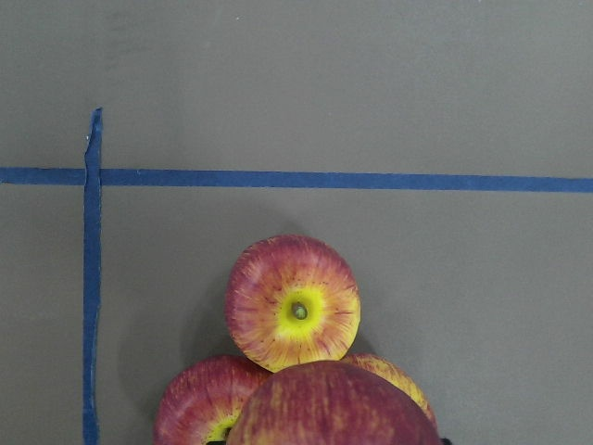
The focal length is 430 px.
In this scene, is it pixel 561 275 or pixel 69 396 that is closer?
pixel 69 396

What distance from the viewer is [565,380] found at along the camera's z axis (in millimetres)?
280

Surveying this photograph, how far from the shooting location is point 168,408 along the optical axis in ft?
0.672

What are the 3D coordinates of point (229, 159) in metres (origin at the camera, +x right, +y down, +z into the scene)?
(-0.040, -0.038, 0.254)

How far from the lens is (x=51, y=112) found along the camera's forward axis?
24.4 cm

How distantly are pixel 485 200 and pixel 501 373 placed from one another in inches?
4.37

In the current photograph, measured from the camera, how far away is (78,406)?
0.812 ft

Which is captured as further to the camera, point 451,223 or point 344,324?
point 451,223

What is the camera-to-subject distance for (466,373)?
273 mm

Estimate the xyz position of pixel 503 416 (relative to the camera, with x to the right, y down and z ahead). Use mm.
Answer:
(133, 124, 276)

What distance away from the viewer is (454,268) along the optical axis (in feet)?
0.888

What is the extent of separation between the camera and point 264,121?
0.841ft

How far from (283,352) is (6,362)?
16.8 cm

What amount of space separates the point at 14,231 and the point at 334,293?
185mm

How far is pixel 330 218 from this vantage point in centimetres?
26.1

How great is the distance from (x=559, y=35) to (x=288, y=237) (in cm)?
22.6

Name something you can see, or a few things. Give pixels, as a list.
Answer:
- held apple (334,405)

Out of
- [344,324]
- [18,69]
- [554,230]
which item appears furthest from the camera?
[554,230]
